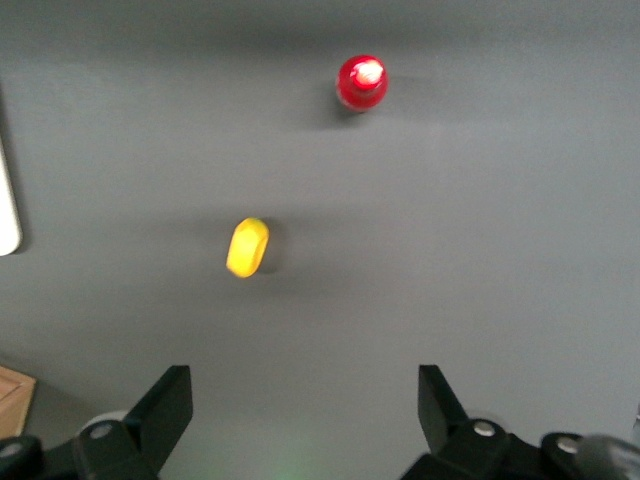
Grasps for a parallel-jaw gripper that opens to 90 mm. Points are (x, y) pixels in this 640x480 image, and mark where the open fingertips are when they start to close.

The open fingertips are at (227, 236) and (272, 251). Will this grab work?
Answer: Yes

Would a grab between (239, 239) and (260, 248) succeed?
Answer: No

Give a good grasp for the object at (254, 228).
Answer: [[228, 237], [271, 251]]

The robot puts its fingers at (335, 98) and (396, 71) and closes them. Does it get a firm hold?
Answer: Yes

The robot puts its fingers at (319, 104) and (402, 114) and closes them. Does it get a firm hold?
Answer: No

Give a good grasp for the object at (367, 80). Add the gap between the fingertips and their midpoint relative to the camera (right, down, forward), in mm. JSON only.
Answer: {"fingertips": [[336, 67], [385, 103]], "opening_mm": 53, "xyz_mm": [32, -137, 339]}

